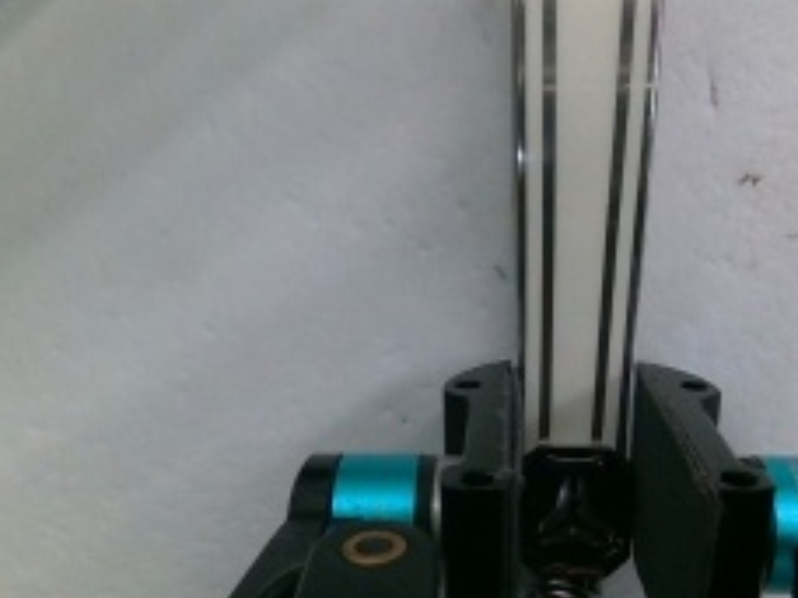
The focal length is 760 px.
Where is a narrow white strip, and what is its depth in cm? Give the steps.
Position in the image: (582, 197)
Opposite edges: (519, 211), (645, 211)
Apparent size = 645 - 519 = 126 px
Actual size ~ 1.6 cm
Distance = focal length * actual size / apparent size = 760 * 1.6 / 126 = 9.7 cm
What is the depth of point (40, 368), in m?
0.114
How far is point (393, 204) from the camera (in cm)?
10.9
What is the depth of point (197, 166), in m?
0.110
